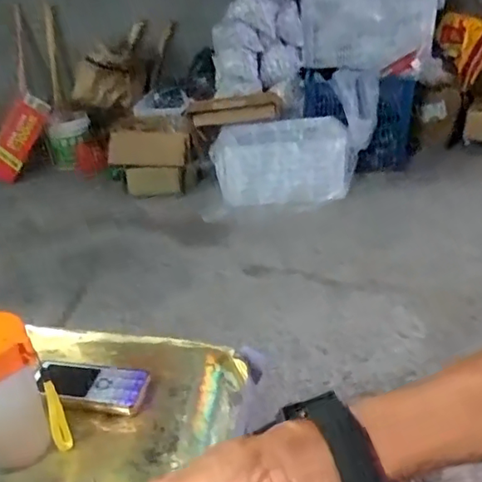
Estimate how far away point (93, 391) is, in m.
0.55
